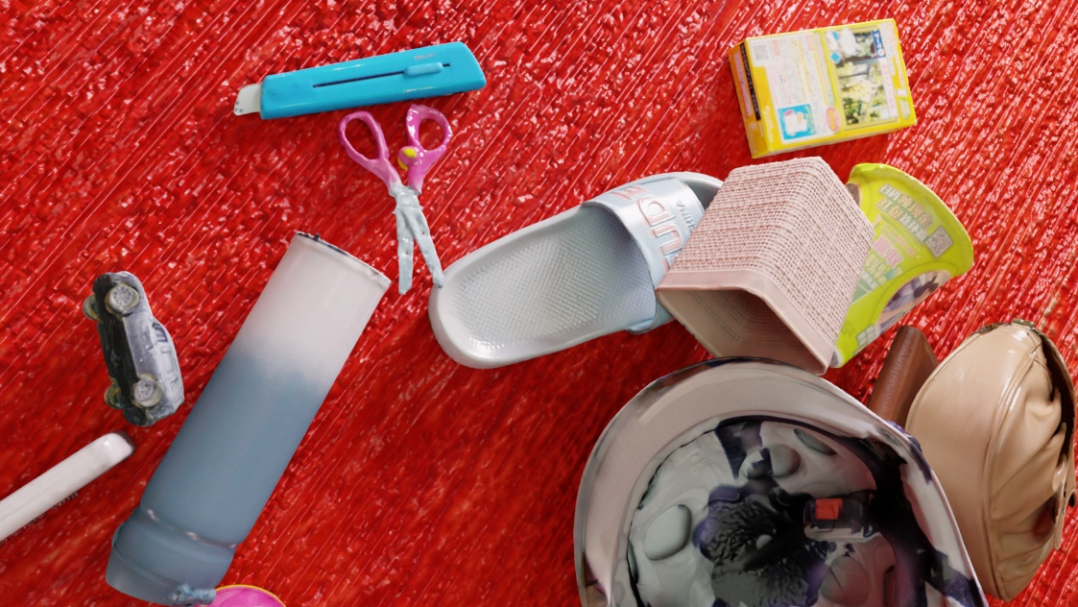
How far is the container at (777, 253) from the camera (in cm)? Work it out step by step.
Endpoints: (801, 158), (734, 356)
Actual span ≈ 13.3 cm
Span in pixels = √((801 - 734)² + (356 - 158)²) = 209 px
Focal length ≈ 880 px
Depth = focal length · actual span / span in pixels = 880 · 13.3 / 209 = 56.0 cm
